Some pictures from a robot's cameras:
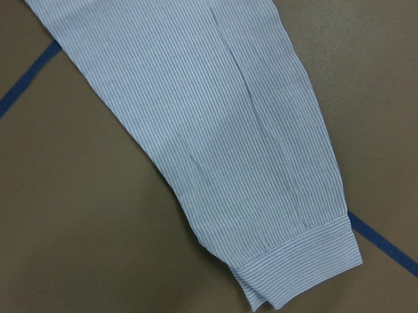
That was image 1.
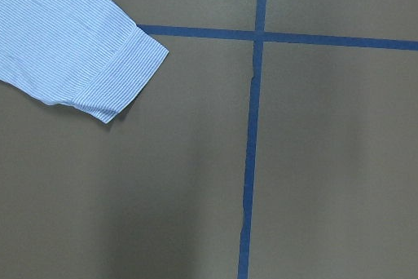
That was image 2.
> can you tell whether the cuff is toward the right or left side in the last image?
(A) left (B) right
A
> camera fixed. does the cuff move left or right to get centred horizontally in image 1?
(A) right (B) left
B
